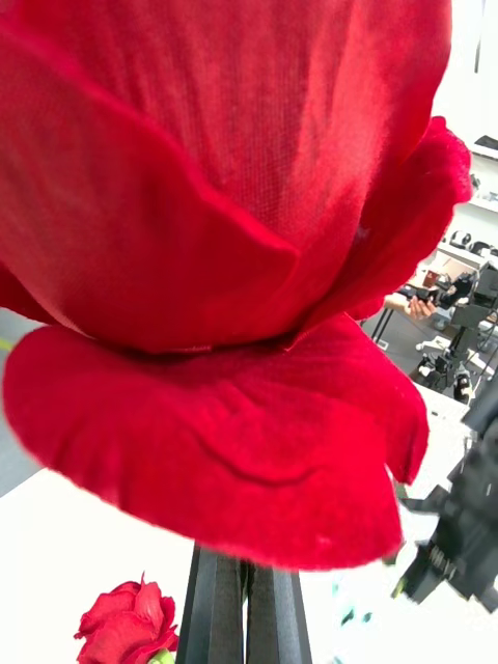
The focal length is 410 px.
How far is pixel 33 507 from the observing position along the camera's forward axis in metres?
0.45

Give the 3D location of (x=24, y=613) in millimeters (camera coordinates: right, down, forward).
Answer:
(-198, 251, 357)

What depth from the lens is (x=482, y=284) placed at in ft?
3.03

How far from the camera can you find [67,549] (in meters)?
0.42

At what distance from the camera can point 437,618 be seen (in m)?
0.48

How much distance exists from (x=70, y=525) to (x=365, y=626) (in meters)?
0.34

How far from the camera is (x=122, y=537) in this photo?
0.45m

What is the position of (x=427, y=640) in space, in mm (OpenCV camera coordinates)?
(203, 346, 450)

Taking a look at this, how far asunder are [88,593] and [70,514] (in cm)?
9.4

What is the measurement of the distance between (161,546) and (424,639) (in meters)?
0.31

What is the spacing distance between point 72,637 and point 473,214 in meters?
4.09

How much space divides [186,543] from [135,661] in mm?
156

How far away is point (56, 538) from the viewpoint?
1.393 ft

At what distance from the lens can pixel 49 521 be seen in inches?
17.30

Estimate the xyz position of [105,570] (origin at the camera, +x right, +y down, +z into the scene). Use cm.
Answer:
(-14.5, 24.4, 41.2)

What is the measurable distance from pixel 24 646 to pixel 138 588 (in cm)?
10.1

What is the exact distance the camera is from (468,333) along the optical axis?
972mm

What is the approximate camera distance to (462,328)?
0.98 meters
